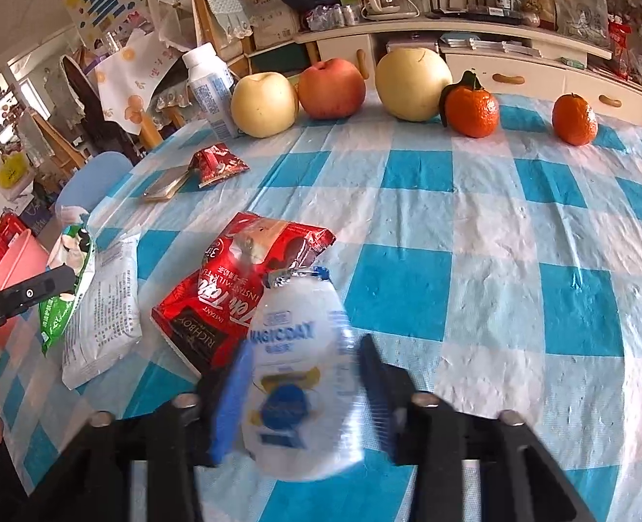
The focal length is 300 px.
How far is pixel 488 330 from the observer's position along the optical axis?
128 mm

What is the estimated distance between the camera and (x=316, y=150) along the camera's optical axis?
27.8 cm

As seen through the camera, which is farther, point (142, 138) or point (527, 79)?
point (142, 138)

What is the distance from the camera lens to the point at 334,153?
0.869 ft

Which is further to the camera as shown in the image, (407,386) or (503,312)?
(503,312)

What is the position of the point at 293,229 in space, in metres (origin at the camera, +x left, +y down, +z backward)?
(0.017, -0.019, -0.179)

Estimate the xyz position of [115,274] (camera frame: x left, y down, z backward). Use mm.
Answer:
(169, 10, -203)

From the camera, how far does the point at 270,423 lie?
10.0 centimetres

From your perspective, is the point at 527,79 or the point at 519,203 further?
the point at 527,79

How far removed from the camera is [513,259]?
0.148m

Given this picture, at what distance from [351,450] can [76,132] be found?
2068 mm

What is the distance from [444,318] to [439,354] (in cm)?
2.0

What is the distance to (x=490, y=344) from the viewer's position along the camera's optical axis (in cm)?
12.4

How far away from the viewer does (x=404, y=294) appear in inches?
6.09

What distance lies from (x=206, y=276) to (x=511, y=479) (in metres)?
0.171

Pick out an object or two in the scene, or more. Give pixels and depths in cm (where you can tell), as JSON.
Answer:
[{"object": "white bottle", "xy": [210, 89], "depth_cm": 30.2}, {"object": "white printed wrapper", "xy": [104, 311], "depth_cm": 18.1}, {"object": "TV cabinet", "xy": [536, 77]}, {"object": "small red wrapper", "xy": [218, 163], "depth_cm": 27.8}, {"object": "pink bin", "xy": [13, 271]}, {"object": "red instant milk tea packet", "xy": [232, 301], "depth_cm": 15.9}]

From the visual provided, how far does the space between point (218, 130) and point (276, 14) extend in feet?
4.299

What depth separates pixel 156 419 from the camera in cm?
6.3
